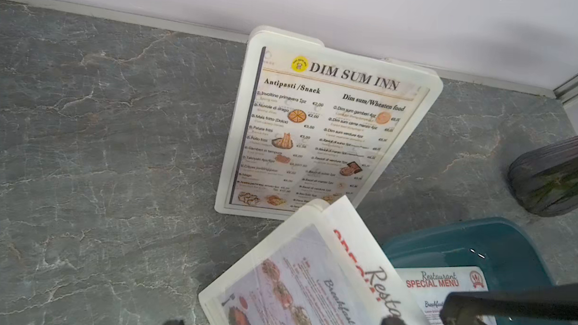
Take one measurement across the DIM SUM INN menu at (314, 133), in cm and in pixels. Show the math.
Physical size: about 16.9 cm
Edge pixels: (232, 117), (398, 151)
Size in pixels = sqrt((398 - 232)^2 + (151 - 117)^2) = 169 px
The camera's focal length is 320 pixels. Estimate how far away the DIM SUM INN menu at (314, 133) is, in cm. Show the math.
Depth = focal length * physical size / size in pixels = 320 * 16.9 / 169 = 32.0 cm
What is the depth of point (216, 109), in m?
0.445
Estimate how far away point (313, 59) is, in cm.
24.6
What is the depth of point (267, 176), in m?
0.342
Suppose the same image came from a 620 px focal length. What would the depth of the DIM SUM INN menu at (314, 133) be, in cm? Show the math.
Depth = focal length * physical size / size in pixels = 620 * 16.9 / 169 = 62.0 cm
